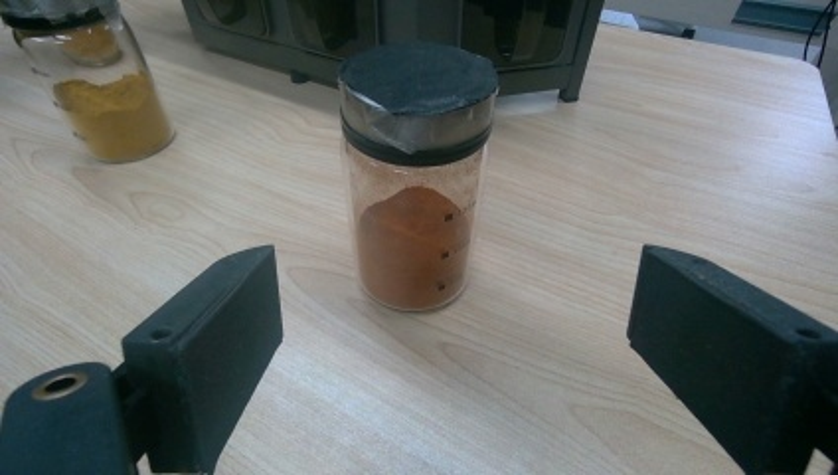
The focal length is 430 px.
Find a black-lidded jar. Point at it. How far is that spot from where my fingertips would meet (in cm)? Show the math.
Where the fingertips would meet: pixel (452, 263), depth ~ 11.2 cm
Black-lidded jar: pixel (418, 86), depth ~ 14.5 cm
Ahead = object depth - fingertip depth = 14.5 - 11.2 = 3.3 cm
Right of the fingertips ~ -0.9 cm
Down from the fingertips ~ -5.8 cm
Total distance = sqrt(ahead**2 + right**2 + down**2) = sqrt(3.3**2 + (-0.9)**2 + (-5.8)**2) = 6.7 cm
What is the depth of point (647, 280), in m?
0.092
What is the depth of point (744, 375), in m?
0.069
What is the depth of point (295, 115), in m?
0.348
